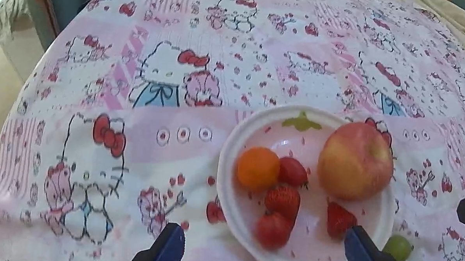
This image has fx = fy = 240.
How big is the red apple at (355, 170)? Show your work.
True size ~ 7.8 cm
Endpoints: (351, 122), (358, 201)
Size in pixels = sqrt((358 - 351)**2 + (201 - 122)**2) = 79 px
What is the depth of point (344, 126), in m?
0.234
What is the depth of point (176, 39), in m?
0.304
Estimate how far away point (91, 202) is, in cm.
18.8
